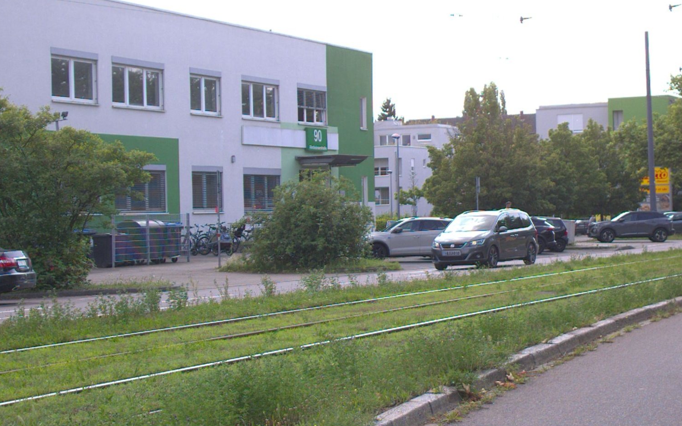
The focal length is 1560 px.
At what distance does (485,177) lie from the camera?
79.6m

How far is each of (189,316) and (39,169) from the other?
1477cm

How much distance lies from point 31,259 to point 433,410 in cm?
2062

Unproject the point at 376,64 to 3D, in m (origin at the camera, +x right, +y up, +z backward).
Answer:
(1.72, 7.07, -75.30)

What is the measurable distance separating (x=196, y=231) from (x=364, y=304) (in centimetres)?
2736

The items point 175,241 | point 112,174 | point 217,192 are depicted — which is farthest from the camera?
point 217,192

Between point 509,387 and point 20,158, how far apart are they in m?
23.9

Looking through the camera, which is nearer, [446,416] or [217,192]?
[446,416]

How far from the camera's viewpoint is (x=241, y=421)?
371 inches

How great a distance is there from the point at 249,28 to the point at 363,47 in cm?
1084

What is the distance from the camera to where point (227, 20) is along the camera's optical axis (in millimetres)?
62324

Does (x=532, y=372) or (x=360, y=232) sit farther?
(x=360, y=232)

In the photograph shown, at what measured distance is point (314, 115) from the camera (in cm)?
7709

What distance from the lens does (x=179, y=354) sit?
16656 mm

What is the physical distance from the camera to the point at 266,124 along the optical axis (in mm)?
64946

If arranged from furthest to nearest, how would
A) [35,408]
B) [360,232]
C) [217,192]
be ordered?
[217,192] → [360,232] → [35,408]

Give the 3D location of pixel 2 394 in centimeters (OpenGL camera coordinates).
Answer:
(-284, -151, -1310)

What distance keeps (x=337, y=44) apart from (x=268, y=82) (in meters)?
6.82

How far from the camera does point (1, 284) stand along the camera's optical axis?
29829mm

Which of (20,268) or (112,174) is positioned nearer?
(20,268)

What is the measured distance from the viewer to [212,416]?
28.9 ft

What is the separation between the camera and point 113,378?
1424 centimetres

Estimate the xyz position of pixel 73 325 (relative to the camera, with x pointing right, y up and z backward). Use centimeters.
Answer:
(-338, -141, -1977)
